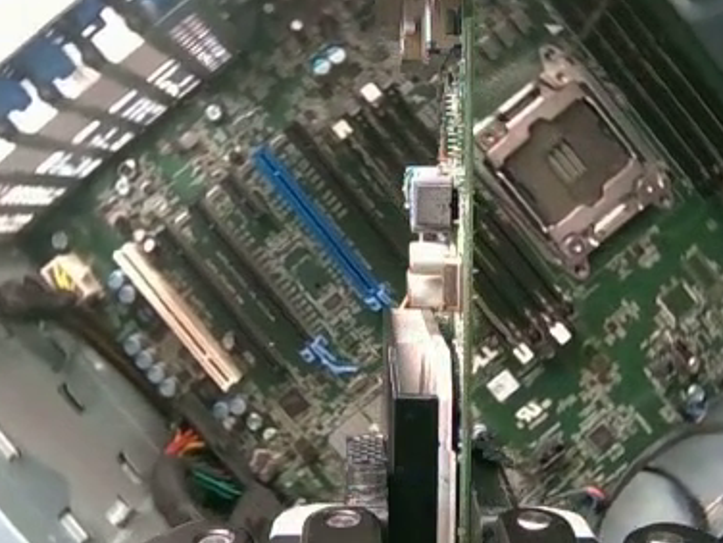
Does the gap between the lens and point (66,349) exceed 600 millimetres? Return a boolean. False
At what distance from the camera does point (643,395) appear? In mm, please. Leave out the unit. 384
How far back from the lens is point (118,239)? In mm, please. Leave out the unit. 382
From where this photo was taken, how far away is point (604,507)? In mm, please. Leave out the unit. 379
